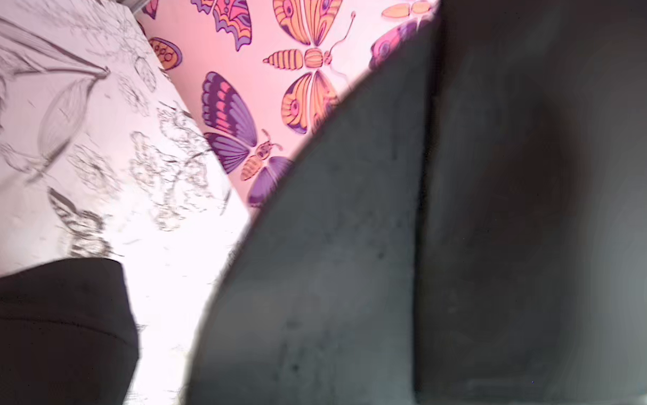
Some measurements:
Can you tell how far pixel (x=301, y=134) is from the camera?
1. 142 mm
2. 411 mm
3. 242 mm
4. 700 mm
4. 700 mm
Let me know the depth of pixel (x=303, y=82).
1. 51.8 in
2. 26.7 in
2. 26.7 in
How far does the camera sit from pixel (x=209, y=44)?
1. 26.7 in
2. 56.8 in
1. 26.7 in
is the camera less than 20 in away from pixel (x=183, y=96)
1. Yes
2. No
2. No
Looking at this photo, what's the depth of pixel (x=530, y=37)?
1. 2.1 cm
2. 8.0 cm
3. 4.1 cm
2. 8.0 cm
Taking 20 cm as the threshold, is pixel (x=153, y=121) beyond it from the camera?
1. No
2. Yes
2. Yes
